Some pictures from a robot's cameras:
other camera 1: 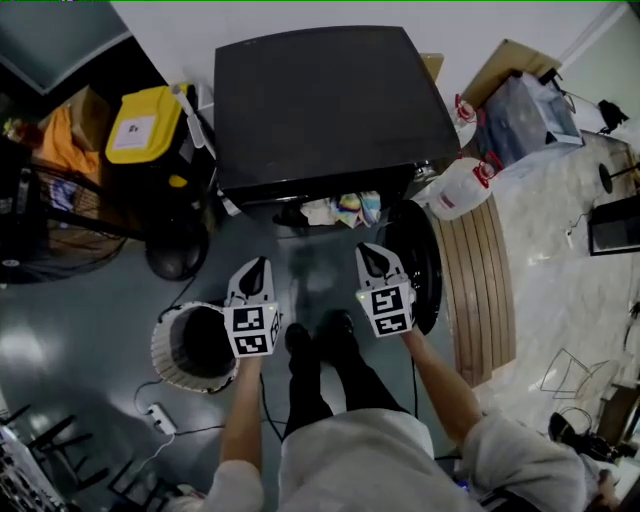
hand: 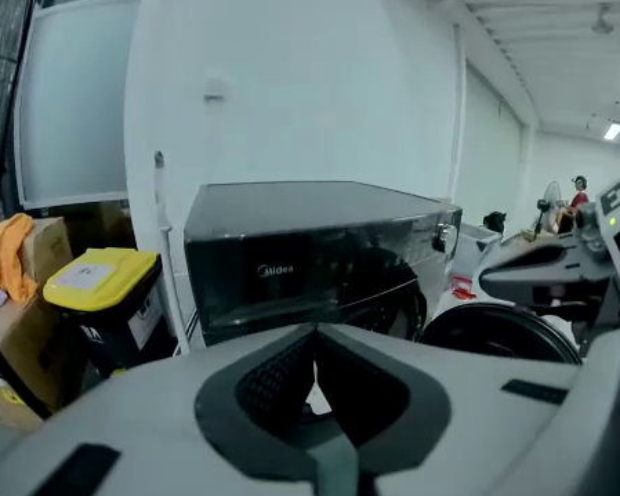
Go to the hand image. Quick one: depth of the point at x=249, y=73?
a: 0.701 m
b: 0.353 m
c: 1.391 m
a
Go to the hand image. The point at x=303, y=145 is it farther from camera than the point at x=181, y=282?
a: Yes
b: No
a
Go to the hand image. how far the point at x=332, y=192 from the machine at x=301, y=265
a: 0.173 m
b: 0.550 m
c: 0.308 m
c
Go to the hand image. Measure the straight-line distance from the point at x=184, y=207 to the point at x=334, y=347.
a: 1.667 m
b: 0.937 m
b
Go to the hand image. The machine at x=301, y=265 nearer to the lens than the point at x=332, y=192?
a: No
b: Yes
b
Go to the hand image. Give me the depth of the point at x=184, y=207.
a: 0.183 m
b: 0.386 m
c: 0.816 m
c
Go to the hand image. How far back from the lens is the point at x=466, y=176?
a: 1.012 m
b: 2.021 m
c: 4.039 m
b
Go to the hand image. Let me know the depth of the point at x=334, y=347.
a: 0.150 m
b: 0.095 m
b
